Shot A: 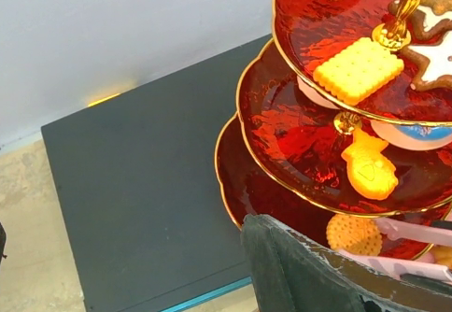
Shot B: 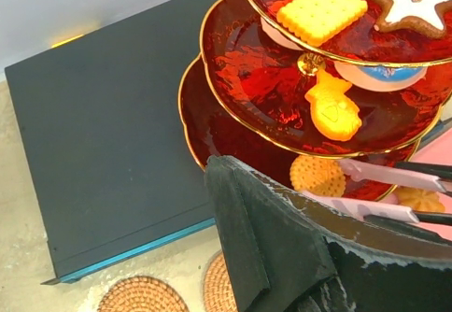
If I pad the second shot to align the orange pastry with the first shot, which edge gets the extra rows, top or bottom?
top
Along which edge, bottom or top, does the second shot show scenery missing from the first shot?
bottom
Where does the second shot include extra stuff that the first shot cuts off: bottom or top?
bottom
